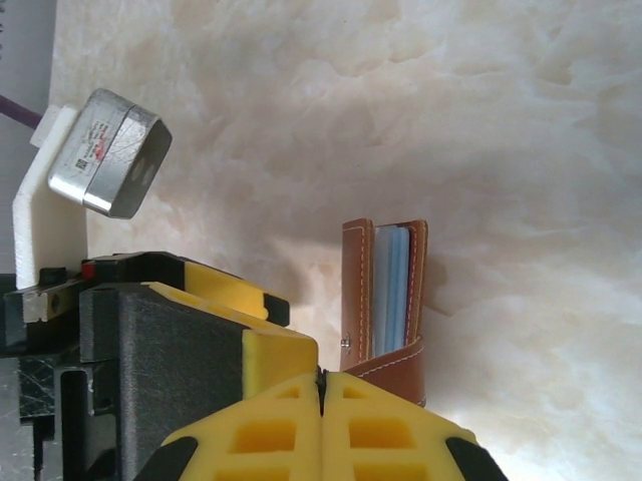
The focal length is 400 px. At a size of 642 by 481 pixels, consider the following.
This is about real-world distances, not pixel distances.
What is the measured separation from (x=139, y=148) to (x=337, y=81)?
0.426ft

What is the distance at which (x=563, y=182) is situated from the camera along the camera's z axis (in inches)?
6.30

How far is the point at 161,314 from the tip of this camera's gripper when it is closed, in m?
0.050

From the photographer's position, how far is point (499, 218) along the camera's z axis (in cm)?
17.4

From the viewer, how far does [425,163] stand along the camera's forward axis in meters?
0.195

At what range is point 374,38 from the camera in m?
0.215

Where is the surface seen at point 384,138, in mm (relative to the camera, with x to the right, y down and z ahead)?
(34, -56, 210)

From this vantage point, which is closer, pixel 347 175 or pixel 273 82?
pixel 347 175

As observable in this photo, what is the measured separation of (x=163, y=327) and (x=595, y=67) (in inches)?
7.25

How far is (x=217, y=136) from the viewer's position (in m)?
0.292

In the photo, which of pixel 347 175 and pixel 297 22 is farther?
pixel 297 22

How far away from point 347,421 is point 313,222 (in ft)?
0.570

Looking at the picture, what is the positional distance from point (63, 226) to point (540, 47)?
206mm

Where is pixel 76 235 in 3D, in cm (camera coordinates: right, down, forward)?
(-9.7, -0.4, 15.5)

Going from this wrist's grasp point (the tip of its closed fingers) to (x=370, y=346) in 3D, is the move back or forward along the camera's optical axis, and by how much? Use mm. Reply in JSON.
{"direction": "forward", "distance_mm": 74}

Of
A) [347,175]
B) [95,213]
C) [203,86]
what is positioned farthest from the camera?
[95,213]

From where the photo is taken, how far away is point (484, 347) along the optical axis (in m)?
0.176

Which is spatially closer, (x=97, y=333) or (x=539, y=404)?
(x=97, y=333)

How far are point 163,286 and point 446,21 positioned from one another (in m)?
0.178

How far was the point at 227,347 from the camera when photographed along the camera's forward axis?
11.2 cm

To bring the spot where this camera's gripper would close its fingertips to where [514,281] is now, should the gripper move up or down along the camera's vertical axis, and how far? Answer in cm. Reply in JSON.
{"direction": "up", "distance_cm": 2.0}

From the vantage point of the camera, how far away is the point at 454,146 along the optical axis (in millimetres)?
187

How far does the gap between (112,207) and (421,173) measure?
139mm

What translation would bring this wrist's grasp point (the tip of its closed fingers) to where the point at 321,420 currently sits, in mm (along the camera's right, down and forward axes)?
(-1, -5, -25)

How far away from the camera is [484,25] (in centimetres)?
18.0

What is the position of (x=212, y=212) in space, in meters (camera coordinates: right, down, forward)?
(-0.081, -0.024, 0.294)

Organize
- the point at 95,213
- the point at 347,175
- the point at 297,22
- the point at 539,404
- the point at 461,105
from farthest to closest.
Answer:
the point at 95,213
the point at 297,22
the point at 347,175
the point at 461,105
the point at 539,404
